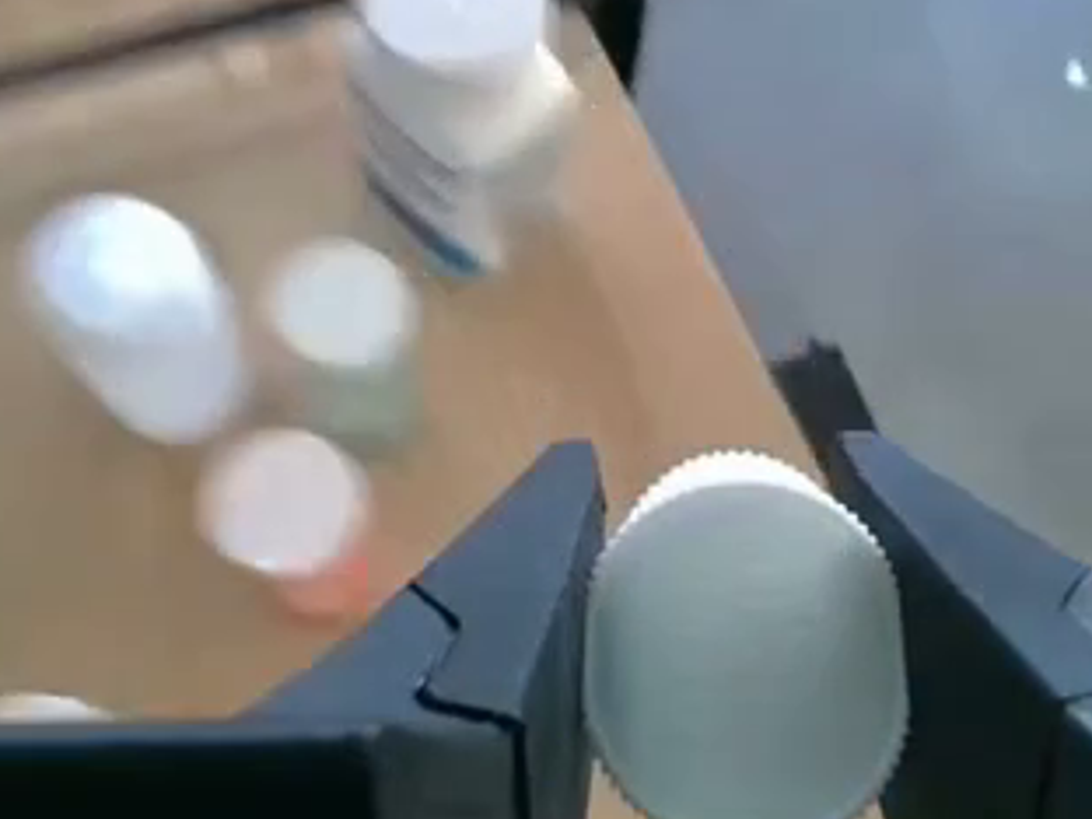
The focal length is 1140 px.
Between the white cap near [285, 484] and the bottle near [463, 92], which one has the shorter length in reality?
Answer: white cap
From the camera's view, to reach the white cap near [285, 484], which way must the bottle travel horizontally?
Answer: left
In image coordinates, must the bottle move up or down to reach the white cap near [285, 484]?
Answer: down
